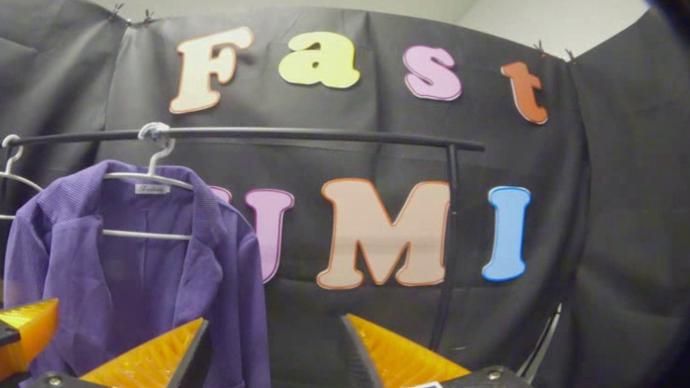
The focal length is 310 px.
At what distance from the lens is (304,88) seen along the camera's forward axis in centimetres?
80.4

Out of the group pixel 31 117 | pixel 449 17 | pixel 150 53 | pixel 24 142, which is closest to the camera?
pixel 24 142

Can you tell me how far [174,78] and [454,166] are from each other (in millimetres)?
871

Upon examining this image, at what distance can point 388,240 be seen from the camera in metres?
0.722

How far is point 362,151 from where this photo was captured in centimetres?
76.5

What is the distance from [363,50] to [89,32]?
963 millimetres

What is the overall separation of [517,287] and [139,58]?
1497mm

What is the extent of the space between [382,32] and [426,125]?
1.336ft

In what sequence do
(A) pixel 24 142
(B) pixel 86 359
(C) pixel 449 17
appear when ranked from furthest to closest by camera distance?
(C) pixel 449 17 → (A) pixel 24 142 → (B) pixel 86 359

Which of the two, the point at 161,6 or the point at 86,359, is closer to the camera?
the point at 86,359

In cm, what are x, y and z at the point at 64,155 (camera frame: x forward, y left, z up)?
(53.7, 75.0, 12.9)

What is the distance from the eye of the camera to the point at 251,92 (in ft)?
2.598

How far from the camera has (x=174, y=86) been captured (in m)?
0.776

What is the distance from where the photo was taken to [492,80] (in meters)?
0.852

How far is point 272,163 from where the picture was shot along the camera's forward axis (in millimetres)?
754

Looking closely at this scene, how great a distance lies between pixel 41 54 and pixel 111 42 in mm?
335

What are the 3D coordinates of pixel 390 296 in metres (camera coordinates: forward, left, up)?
(0.713, -0.127, -0.289)

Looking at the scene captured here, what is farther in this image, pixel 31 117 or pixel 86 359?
pixel 31 117

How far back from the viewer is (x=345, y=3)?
1.090 meters

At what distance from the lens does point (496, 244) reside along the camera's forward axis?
2.472 feet

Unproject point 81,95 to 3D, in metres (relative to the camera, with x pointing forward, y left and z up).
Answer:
(0.601, 0.786, 0.367)

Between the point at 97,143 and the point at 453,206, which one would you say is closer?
the point at 453,206

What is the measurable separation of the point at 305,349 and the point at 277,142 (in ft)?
2.058
